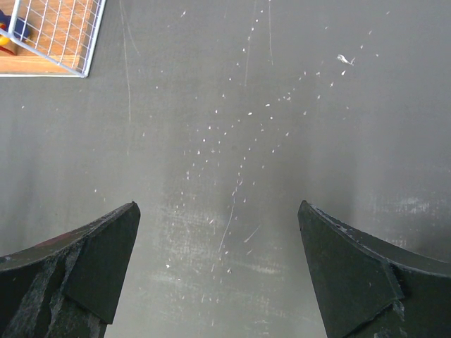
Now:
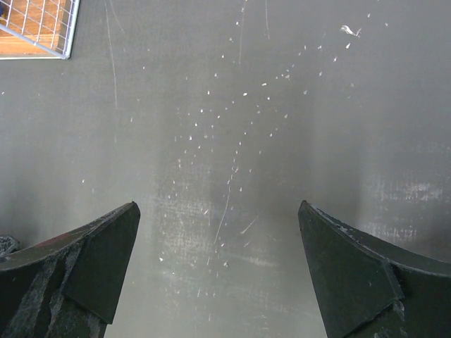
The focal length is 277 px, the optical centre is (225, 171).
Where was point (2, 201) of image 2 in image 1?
[16, 209]
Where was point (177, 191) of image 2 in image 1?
[184, 201]
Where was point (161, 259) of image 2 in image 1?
[167, 266]
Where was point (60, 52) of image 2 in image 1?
[80, 71]
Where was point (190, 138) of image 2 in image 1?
[198, 152]
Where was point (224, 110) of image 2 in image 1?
[230, 127]
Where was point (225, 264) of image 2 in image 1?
[229, 271]
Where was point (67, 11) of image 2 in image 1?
[88, 35]
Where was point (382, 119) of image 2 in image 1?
[374, 138]
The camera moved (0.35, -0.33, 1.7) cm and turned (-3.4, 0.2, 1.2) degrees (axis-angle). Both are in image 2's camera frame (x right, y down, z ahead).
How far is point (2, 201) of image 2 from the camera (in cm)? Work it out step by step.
Same point in image 1: (16, 209)
Lens distortion: small
Without the rotation = (16, 209) rotated by (3.4, -0.2, -1.2) degrees = (17, 197)
Parallax in x = 17 - 2 = 15 px
Pixels from centre = 17 - 225 = -208 px
Depth = (focal length × move right - pixels from centre × move ahead) / parallax = (277 × 0.35 - (-208) × 1.7) / 15 = (96.95 - (-353.6)) / 15 = 450.55 / 15 = 30.0 cm
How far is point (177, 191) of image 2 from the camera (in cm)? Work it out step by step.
Same point in image 1: (184, 201)
Lens distortion: small
Without the rotation = (184, 201) rotated by (3.4, -0.2, -1.2) degrees = (184, 185)
Parallax in x = 184 - 177 = 7 px, too small to triangulate
Depth by eye ≈ 22.5 cm
